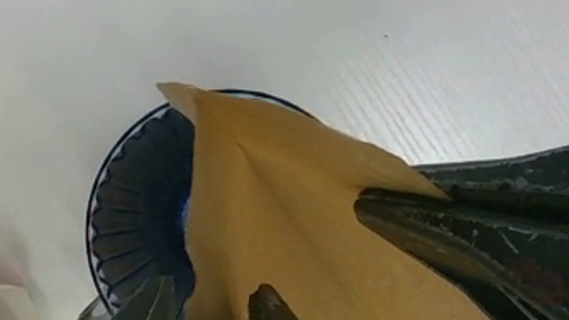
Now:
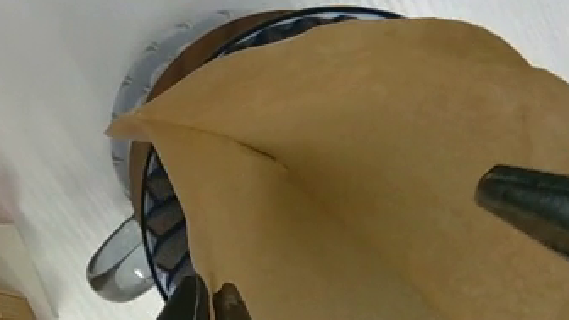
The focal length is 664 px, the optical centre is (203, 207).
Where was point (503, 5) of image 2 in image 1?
[431, 92]
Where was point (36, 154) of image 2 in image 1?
[43, 228]
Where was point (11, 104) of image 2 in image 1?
[22, 187]
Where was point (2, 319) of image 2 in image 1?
out of view
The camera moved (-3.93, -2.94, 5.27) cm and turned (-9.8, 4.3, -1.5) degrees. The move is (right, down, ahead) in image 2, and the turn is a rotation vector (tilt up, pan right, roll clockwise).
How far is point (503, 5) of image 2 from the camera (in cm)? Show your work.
In image 1: (431, 92)
Lens distortion: small
With the camera's turn undone = (431, 92) rotated by (9.8, -4.3, 1.5) degrees = (390, -20)
Shift in x = 390 - 503 = -113 px
Pixels from centre = 390 - 203 = 187 px
Depth = (focal length * move right - pixels from centre * move ahead) / shift = (664 * (-3.93) - 187 * 5.27) / (-113) = (-2609.52 - 985.49) / (-113) = -3595.01 / (-113) = 31.8 cm
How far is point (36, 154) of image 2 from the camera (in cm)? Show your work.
In image 1: (43, 228)
Lens distortion: small
With the camera's turn undone = (43, 228) rotated by (9.8, -4.3, 1.5) degrees = (-12, 108)
Shift in x = -12 - 36 = -48 px
Pixels from centre = -12 - 203 = -215 px
Depth = (focal length * move right - pixels from centre * move ahead) / shift = (664 * (-3.93) - (-215) * 5.27) / (-48) = (-2609.52 - (-1133.05)) / (-48) = -1476.47 / (-48) = 30.8 cm
